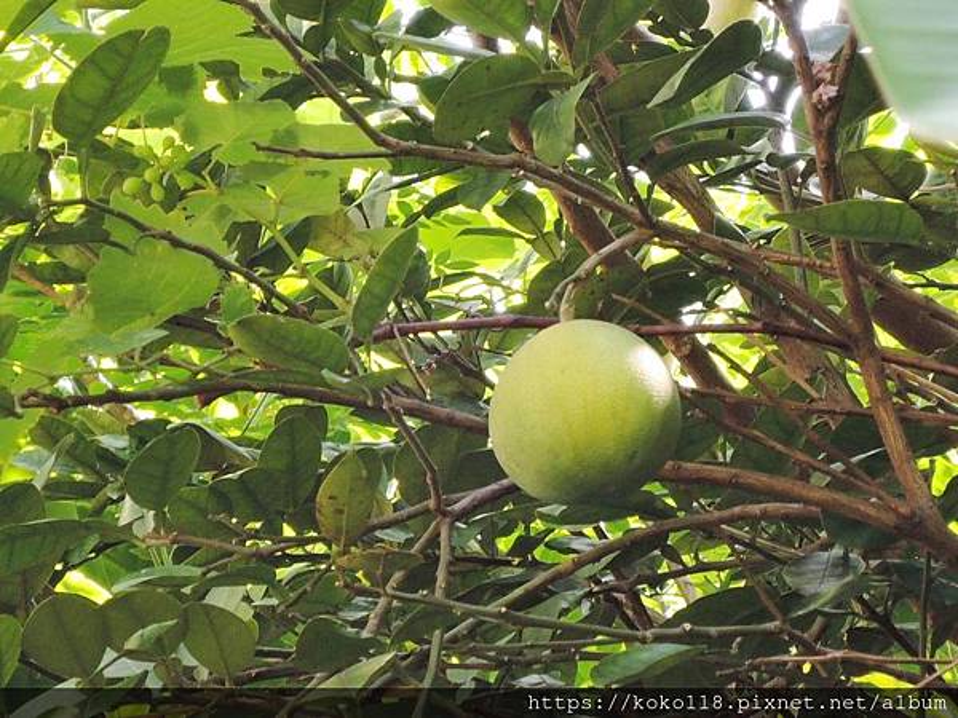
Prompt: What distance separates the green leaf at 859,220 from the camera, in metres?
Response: ~1.178 metres

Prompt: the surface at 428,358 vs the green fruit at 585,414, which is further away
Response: The surface at 428,358

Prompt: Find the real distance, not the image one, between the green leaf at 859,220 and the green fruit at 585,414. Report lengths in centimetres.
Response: ~21.3 centimetres

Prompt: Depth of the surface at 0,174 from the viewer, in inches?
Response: ~45.9 inches

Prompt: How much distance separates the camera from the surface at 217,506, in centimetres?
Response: ~130.4 centimetres

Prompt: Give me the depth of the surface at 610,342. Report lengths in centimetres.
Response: ~121.8 centimetres

